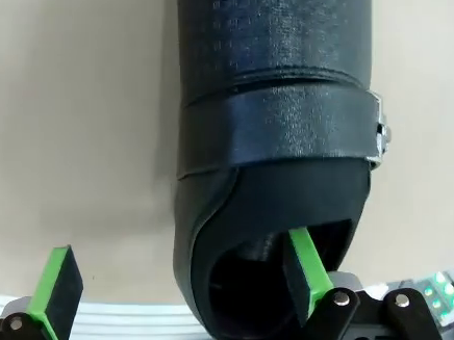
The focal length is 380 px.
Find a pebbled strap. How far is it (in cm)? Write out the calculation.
Pixel: (302, 121)
Endpoints: (273, 88), (281, 159)
Size in pixels = sqrt((281 - 273)^2 + (159 - 88)^2) = 71 px
Real size: about 2.0 cm
Depth = focal length * real size / size in pixels = 380 * 2.0 / 71 = 10.7 cm
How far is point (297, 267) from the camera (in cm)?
11.3
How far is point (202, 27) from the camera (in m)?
0.117
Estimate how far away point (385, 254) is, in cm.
29.5
